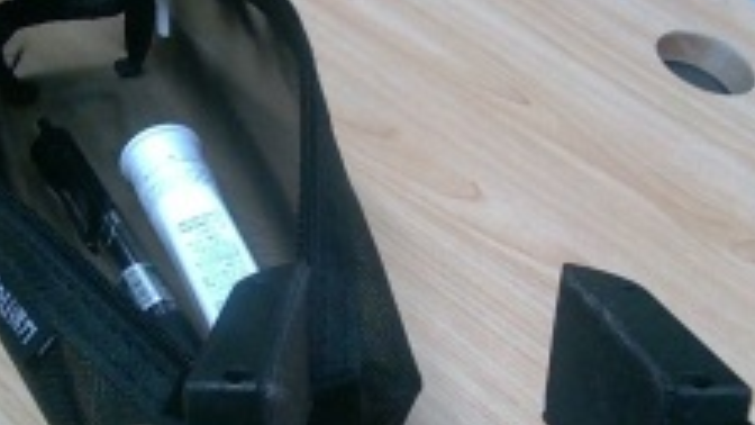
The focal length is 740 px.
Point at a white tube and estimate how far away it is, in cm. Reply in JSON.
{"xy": [190, 220], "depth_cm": 21.1}
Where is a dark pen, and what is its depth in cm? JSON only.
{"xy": [92, 220], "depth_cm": 22.4}
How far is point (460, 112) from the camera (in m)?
0.298
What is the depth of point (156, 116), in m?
0.266
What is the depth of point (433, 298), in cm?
23.9
